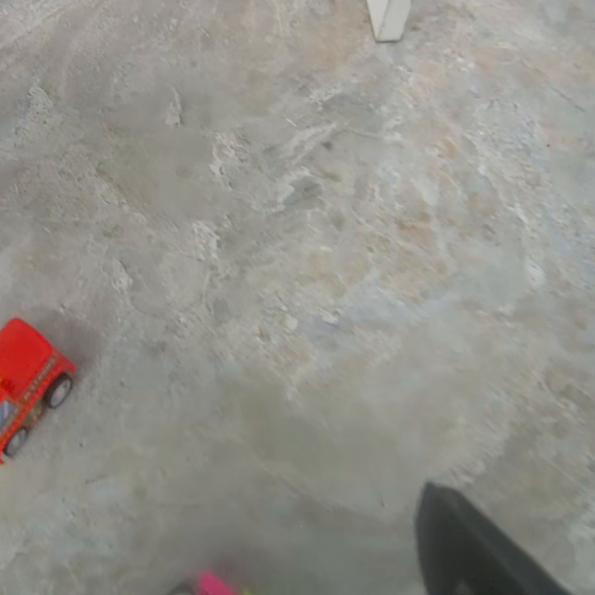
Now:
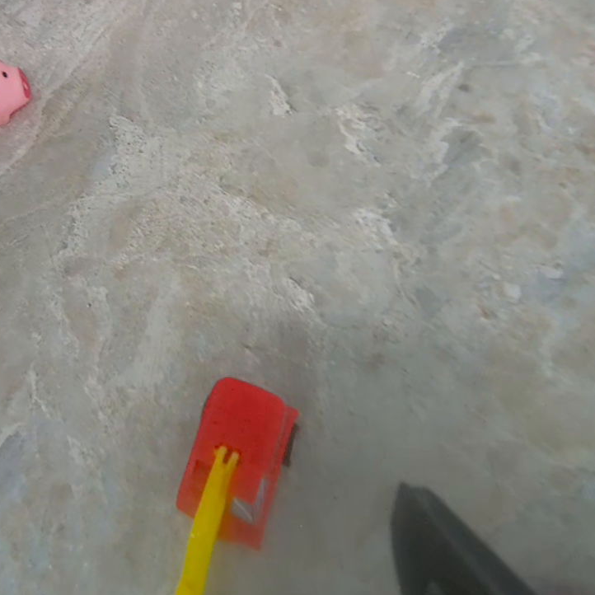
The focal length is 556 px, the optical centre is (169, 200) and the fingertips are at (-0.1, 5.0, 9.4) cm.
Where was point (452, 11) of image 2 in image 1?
[347, 78]
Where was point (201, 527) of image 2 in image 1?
out of view
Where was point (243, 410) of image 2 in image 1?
[17, 346]
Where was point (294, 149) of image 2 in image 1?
[168, 157]
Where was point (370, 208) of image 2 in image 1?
[208, 223]
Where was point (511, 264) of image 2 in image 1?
[299, 302]
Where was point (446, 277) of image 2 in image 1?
[243, 296]
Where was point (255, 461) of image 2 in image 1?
[9, 387]
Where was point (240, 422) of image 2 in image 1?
[11, 355]
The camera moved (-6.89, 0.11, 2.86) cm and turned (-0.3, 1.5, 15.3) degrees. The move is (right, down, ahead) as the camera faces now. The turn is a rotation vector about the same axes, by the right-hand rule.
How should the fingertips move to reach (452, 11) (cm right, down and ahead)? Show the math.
In image 1: (347, 78)
Lens distortion: small
Corrected for the turn = (347, 78) rotated by (0.3, -1.5, -15.3) degrees = (293, 35)
Shift in x = 293 - 452 = -159 px
Pixels from centre = 293 - 169 = 124 px
Depth = (focal length * move right - pixels from centre * move ahead) / shift = (556 * (-6.89) - 124 * 2.86) / (-159) = (-3830.84 - 354.64) / (-159) = -4185.48 / (-159) = 26.3 cm
Right of the camera ≈ 13.5 cm
Down from the camera ≈ -8.4 cm
Offset = (right, down, depth) - fingertips = (13.5, -8.4, 26.3) - (-0.1, 5.0, 9.4) = (13.6, -13.4, 16.9) cm
Between the fingers? no
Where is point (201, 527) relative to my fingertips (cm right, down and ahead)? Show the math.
In image 1: out of view, so can't triangulate
Depth ≈ 16.1 cm
Right of the camera ≈ 0.9 cm
Down from the camera ≈ 8.9 cm
Offset = (right, down, depth) - fingertips = (0.9, 8.9, 16.1) - (-0.1, 5.0, 9.4) = (1.0, 3.9, 6.7) cm
Between the fingers? no
